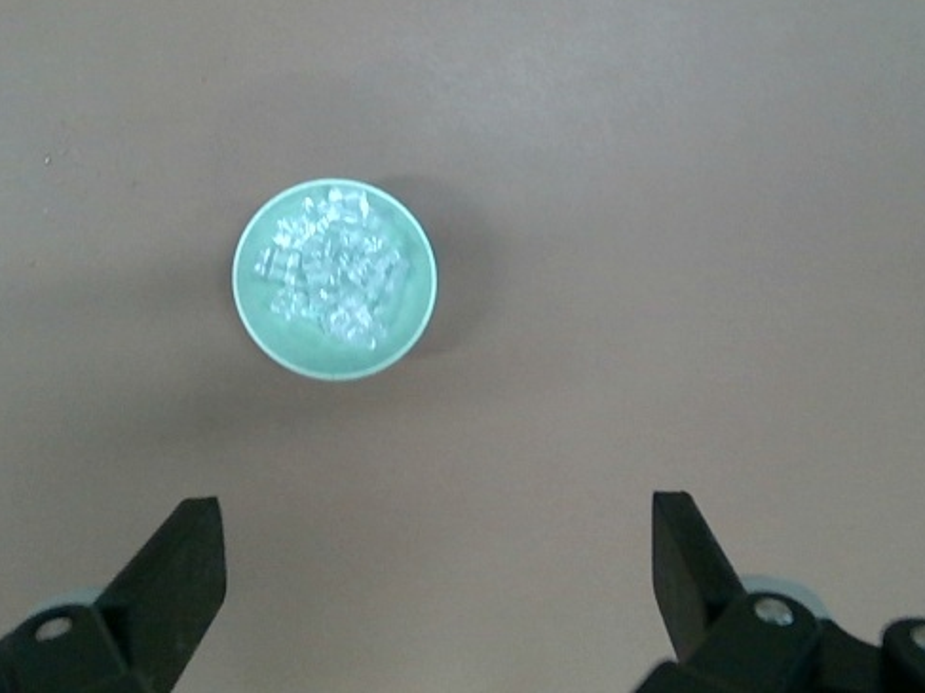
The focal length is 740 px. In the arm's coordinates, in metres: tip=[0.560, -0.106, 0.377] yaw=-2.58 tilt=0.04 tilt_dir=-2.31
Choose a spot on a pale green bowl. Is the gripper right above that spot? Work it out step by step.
Pale green bowl: pixel (299, 346)
Where the gripper would land: (446, 267)
Offset right in the image: about -0.102 m
Offset up in the image: about -0.048 m
Image right, in the arm's axes = (cos(yaw), sin(yaw)) = (cos(-2.58), sin(-2.58)) = (-0.846, -0.533)
Image up, in the arm's axes = (-sin(yaw), cos(yaw)) = (0.533, -0.846)
Move = offset right * image right + offset up * image up = -0.102 * (-0.846, -0.533) + (-0.048) * (0.533, -0.846) = (0.061, 0.095) m
Target = tip + move = (0.560, -0.106) + (0.061, 0.095) = (0.621, -0.011) m
Length of the move = sqrt(0.061^2 + 0.095^2) = 0.113 m
Lined up (within 0.02 m)? 0.113 >= 0.02, so no
